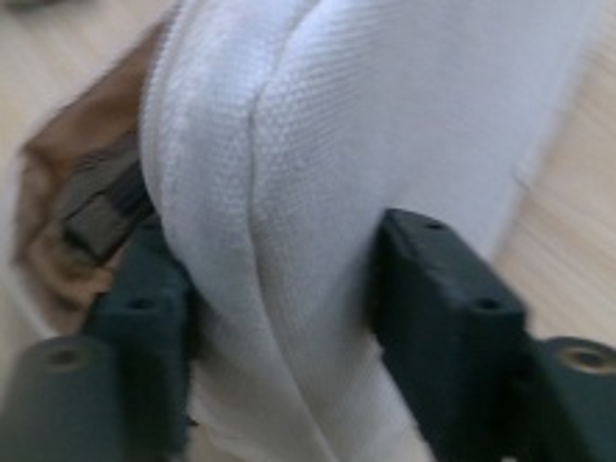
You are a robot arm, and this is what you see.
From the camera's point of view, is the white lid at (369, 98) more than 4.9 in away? no
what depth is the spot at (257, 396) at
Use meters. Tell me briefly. The spot at (257, 396) appears at a camera distance of 0.098 m.
